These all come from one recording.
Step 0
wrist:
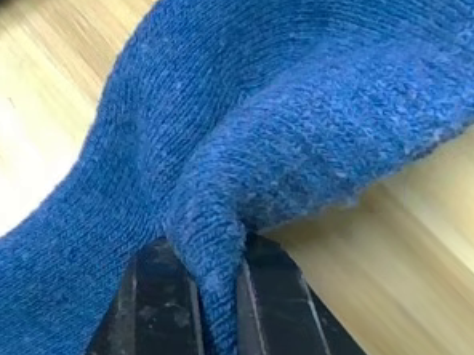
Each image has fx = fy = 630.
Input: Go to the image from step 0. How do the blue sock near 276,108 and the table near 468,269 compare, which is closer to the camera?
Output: the blue sock
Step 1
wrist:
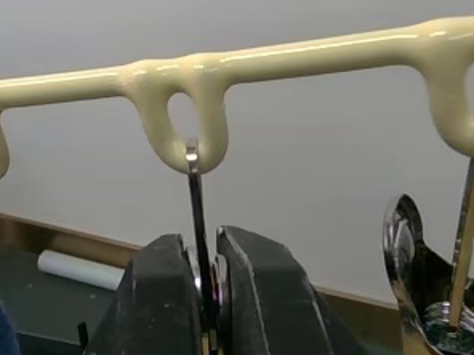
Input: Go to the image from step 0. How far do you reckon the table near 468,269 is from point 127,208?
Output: The distance is about 6.0 centimeters.
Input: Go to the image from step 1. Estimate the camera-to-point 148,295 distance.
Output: Estimated at 7.8 centimeters.
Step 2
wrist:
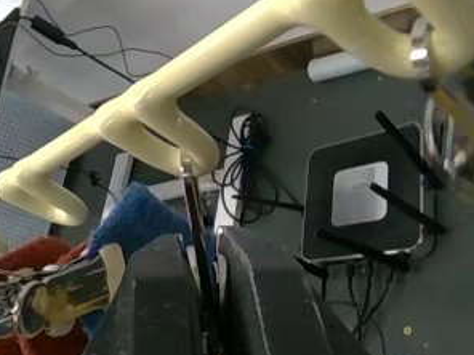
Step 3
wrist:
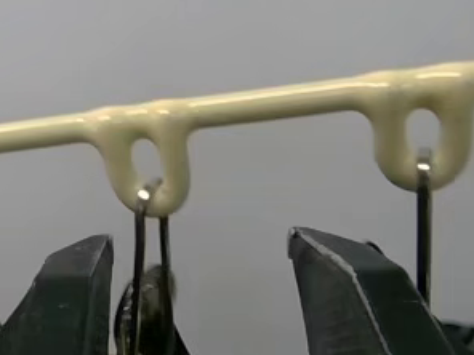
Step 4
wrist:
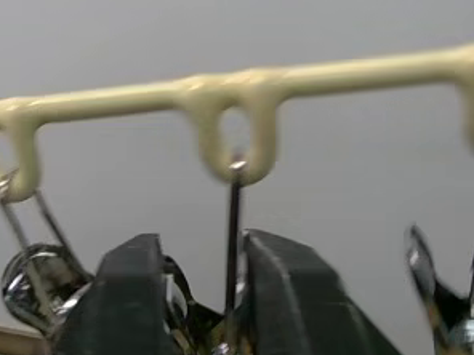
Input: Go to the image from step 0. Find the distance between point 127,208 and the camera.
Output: I'd say 10.1 centimeters.
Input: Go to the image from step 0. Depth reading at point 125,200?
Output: Estimated at 10.1 centimeters.
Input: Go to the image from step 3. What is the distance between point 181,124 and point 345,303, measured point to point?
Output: Close to 6.1 centimeters.
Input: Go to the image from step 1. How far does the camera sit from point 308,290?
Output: I'd say 8.2 centimeters.
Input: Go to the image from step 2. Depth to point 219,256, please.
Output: It's 9.5 centimeters away.
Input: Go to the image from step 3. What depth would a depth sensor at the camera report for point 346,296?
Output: About 8.3 centimeters.
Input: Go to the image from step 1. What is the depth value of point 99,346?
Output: About 7.2 centimeters.
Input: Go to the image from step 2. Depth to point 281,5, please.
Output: The depth is 8.8 centimeters.
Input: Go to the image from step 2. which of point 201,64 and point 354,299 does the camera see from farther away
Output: Looks like point 354,299.
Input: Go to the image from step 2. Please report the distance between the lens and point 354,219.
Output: 107.0 centimeters from the camera.
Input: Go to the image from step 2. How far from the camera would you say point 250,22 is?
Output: It's about 9.2 centimeters away.
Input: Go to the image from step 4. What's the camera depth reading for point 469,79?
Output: It's roughly 12.3 centimeters from the lens.
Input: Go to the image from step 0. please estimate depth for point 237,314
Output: I'd say 8.1 centimeters.
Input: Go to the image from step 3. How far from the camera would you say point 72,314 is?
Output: Roughly 7.3 centimeters.
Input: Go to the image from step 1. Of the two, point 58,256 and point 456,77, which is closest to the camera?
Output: Point 456,77 is nearer.
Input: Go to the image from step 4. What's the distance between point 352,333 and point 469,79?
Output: Approximately 6.8 centimeters.
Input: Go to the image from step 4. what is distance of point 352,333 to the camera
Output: Roughly 7.5 centimeters.
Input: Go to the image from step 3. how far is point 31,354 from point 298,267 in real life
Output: About 5.4 centimeters apart.
